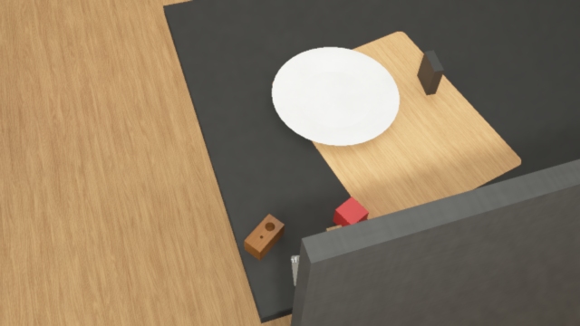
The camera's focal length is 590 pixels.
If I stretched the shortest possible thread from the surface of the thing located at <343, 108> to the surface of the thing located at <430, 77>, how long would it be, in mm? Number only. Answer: 60
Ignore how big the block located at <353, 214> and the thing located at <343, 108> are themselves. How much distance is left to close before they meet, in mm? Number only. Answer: 121
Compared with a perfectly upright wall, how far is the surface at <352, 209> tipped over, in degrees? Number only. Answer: 90
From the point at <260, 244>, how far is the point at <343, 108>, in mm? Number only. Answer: 351
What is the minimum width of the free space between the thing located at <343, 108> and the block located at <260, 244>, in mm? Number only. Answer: 180
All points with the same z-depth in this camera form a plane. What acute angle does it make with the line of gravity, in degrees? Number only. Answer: 56
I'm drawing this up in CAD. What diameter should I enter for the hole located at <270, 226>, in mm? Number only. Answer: 17
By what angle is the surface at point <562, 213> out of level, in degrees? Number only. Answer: 90
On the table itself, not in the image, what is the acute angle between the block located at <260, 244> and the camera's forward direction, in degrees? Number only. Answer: 34
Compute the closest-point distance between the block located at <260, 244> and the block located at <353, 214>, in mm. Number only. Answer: 89
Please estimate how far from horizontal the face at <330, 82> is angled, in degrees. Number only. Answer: 0
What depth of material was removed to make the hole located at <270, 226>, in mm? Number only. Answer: 17
